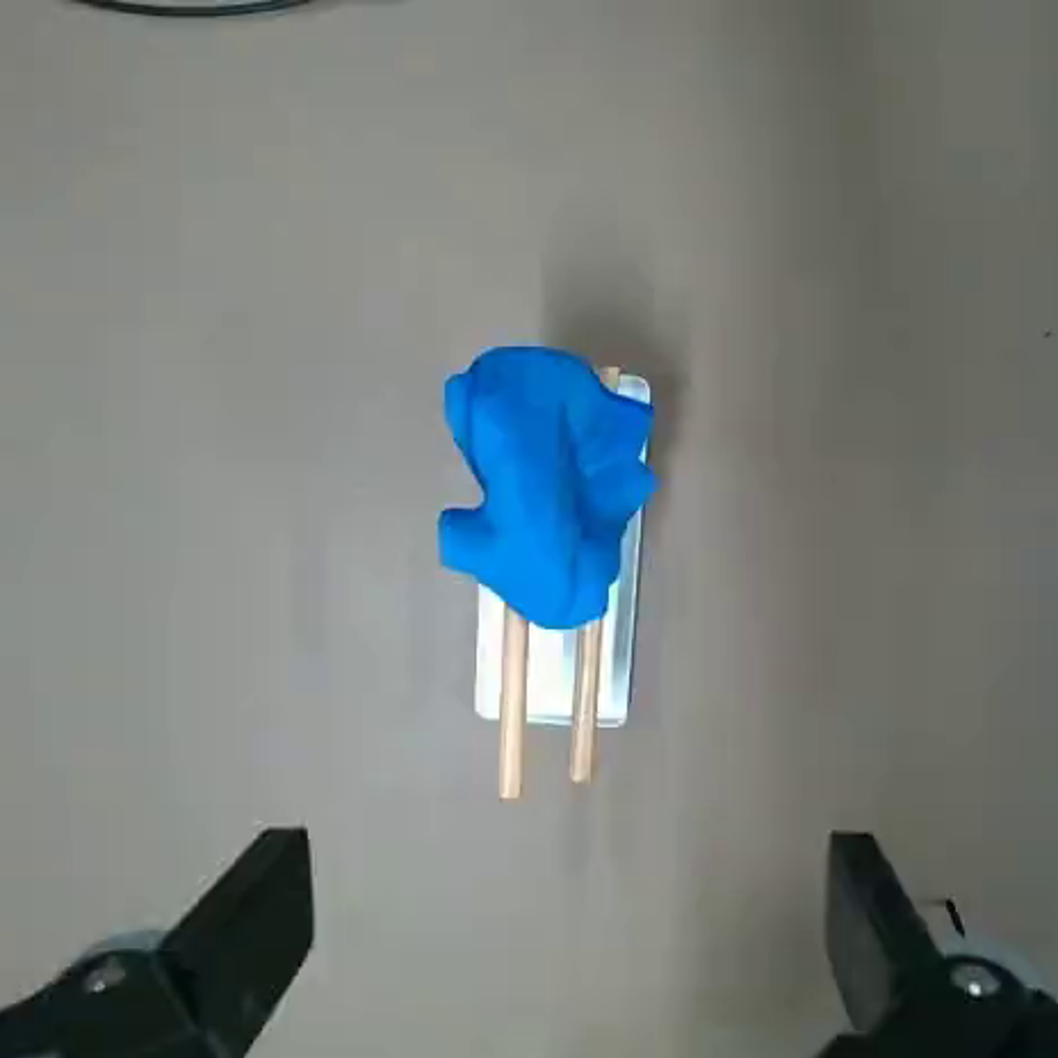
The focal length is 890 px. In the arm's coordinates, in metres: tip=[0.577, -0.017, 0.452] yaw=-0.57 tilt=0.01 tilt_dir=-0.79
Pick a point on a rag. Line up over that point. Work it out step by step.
Rag: pixel (543, 489)
Going straight down, the gripper lands at: (609, 586)
Gap right in the picture ≈ -0.030 m
Gap up in the picture ≈ 0.049 m
Picture right, in the arm's axes = (cos(yaw), sin(yaw)) = (cos(-0.57), sin(-0.57)) = (0.842, -0.540)
Picture up, in the arm's axes = (-sin(yaw), cos(yaw)) = (0.540, 0.842)
Move = gap right × picture right + gap up × picture up = -0.030 × (0.842, -0.540) + 0.049 × (0.540, 0.842) = (0.001, 0.057) m
New position = tip + move = (0.577, -0.017) + (0.001, 0.057) = (0.578, 0.040) m
Length of the move = √(0.001² + 0.057²) = 0.057 m
Already lined up (within 0.02 m)? 0.057 ≥ 0.02, so no
